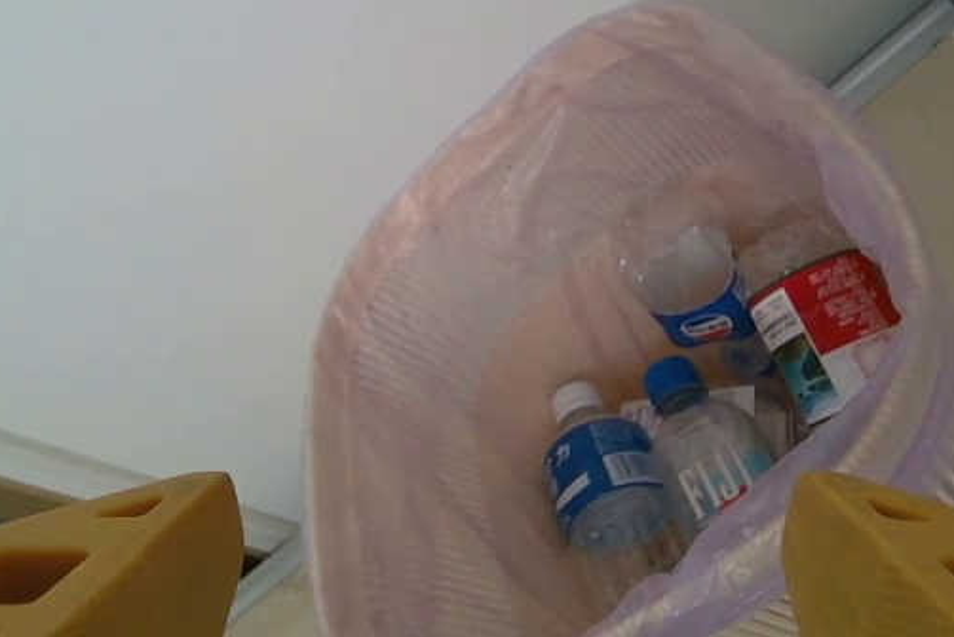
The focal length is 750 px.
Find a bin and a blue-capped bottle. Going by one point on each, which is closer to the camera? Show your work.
Bin: at (479, 297), depth: about 42.1 cm
Blue-capped bottle: at (711, 451), depth: about 35.1 cm
Comparison: 35.1 < 42.1
Closer: blue-capped bottle
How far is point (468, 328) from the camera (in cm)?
42.4
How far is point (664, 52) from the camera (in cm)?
32.5
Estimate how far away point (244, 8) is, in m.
0.528
